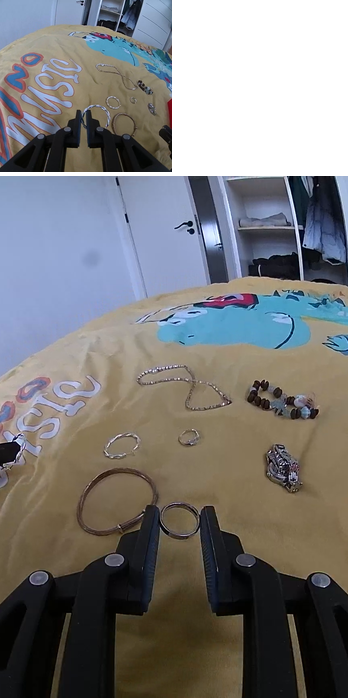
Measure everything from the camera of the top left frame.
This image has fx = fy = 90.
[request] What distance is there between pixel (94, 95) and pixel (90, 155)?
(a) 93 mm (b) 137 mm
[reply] (b) 137 mm
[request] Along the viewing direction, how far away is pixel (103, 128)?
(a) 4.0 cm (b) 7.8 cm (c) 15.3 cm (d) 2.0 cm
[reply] (b) 7.8 cm
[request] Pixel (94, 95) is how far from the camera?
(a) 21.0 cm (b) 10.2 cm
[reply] (a) 21.0 cm
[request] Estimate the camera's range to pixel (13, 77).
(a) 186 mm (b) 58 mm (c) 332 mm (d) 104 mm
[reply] (a) 186 mm
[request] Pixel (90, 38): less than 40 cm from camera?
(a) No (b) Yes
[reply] (a) No
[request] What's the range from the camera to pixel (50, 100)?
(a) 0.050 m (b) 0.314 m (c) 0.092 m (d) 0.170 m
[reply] (d) 0.170 m
